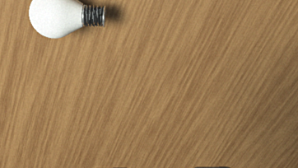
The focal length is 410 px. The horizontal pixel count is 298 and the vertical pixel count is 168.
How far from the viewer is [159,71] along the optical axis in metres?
0.26

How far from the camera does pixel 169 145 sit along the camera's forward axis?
0.30m

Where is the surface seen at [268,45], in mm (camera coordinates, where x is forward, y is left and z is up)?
(245, -72, 23)

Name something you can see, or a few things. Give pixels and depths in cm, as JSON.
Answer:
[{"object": "bulb", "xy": [63, 14], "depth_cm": 20.9}]

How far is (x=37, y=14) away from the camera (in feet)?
0.69

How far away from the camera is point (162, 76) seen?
0.852 ft

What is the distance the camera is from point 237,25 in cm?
23.7

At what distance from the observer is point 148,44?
246 mm

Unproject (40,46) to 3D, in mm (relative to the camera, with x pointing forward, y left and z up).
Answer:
(248, 66, 23)

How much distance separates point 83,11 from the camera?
215 millimetres

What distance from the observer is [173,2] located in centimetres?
22.9
